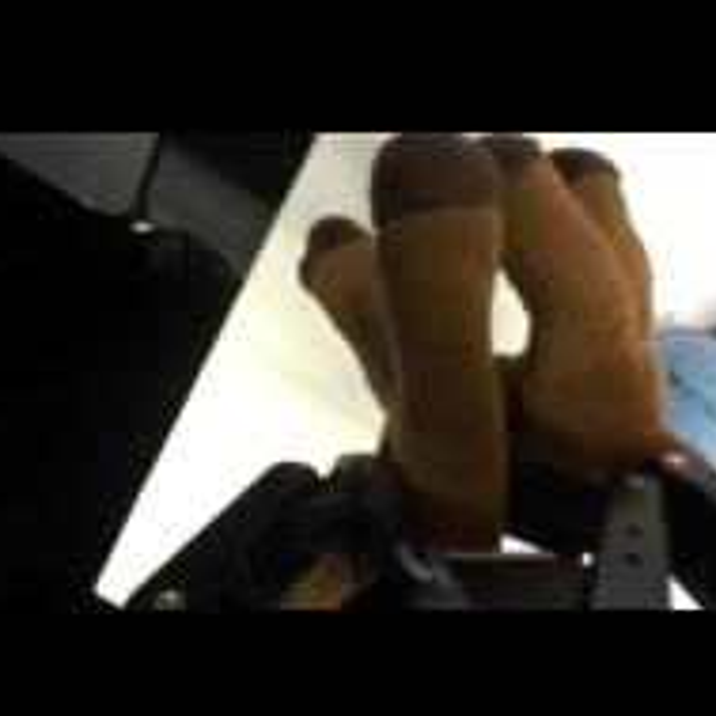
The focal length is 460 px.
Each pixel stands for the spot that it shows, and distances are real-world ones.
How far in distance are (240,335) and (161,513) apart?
195 mm

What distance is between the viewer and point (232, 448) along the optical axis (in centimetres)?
36.5

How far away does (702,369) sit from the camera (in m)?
0.24

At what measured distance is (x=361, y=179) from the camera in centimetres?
28.3

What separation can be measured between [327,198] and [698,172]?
20.5 centimetres

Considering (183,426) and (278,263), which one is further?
(183,426)

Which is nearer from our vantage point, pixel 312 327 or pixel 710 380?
pixel 710 380

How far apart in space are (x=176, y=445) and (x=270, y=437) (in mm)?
84

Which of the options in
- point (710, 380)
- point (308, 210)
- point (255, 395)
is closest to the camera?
point (710, 380)

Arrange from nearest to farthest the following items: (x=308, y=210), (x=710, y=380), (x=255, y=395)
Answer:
(x=710, y=380) < (x=308, y=210) < (x=255, y=395)

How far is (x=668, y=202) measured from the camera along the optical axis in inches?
10.45

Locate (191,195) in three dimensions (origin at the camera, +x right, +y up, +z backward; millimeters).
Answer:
(-408, 399, -1123)

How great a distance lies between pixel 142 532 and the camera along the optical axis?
1.352 ft

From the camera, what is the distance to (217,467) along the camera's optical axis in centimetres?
37.4

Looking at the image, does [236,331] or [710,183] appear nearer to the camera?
[710,183]

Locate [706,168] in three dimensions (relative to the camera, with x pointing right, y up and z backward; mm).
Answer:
(187, 102, -257)

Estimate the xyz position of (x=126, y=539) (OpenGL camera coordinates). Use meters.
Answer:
(-0.219, -0.172, -0.419)

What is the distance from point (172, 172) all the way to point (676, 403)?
1165 mm

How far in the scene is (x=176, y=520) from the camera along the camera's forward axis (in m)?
0.40

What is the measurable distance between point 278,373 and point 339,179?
5.47 inches

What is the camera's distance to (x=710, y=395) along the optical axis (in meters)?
0.24

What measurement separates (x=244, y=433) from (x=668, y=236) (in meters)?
0.31

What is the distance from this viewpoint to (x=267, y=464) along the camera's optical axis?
14.38 inches
